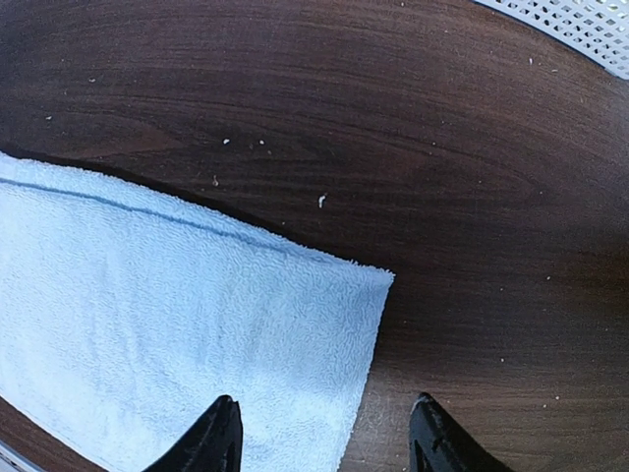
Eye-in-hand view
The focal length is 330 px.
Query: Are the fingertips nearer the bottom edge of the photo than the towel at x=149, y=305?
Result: yes
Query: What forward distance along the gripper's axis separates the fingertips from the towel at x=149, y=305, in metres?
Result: approximately 0.073 metres
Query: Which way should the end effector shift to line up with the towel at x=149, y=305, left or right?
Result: left
